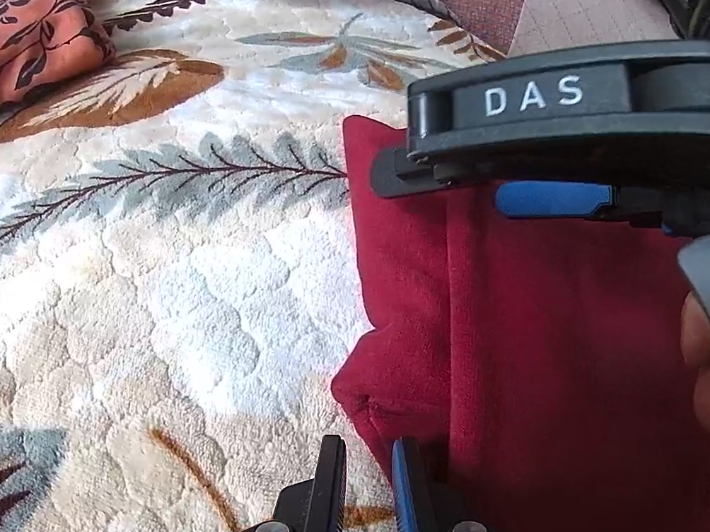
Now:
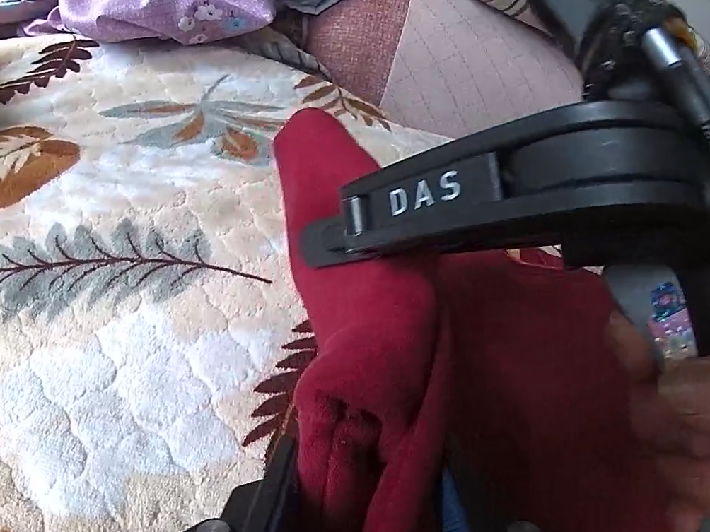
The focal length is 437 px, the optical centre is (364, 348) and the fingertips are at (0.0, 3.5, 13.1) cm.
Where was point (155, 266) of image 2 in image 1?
[321, 178]
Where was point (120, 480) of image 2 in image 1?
[296, 379]
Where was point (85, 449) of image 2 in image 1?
[258, 346]
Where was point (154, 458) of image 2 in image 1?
[333, 359]
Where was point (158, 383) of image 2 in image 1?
[335, 286]
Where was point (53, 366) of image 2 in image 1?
[218, 263]
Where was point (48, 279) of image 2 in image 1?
[206, 182]
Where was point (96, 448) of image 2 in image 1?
[270, 345]
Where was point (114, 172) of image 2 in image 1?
[265, 91]
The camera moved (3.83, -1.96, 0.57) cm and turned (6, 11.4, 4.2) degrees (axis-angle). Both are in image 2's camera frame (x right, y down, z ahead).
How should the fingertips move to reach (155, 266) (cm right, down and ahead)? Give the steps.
Match in image 1: (321, 178)
Lens distortion: too large to triangulate
Depth by eye ≈ 20.4 cm
Right of the camera ≈ -10.8 cm
Down from the camera ≈ -4.2 cm
Offset = (right, down, depth) - fingertips = (-10.8, -4.2, 20.4) - (0.0, 3.5, 13.1) = (-10.8, -7.7, 7.3) cm
Between the fingers? no
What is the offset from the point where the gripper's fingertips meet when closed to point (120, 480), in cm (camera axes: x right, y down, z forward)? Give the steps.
Match in image 1: (296, 379)
Lens distortion: too large to triangulate
Depth by eye ≈ 14.0 cm
Right of the camera ≈ -9.1 cm
Down from the camera ≈ 4.9 cm
Offset = (right, down, depth) - fingertips = (-9.1, 4.9, 14.0) - (0.0, 3.5, 13.1) = (-9.1, 1.4, 0.9) cm
Between the fingers? no
